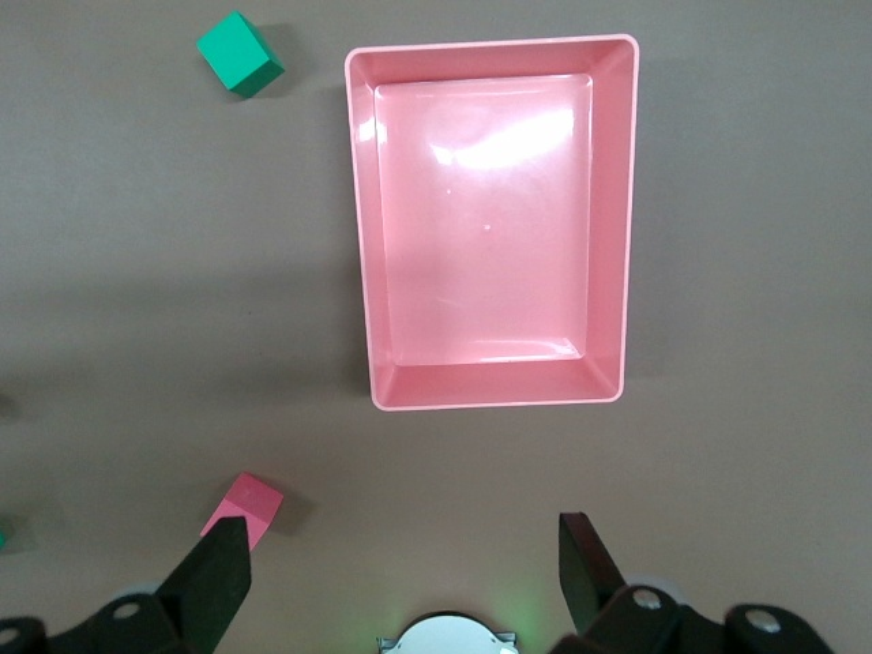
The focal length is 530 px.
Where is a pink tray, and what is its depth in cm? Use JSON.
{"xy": [492, 149], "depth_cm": 53.7}
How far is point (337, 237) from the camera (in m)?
0.564
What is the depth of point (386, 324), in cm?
56.7
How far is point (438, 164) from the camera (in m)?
0.542
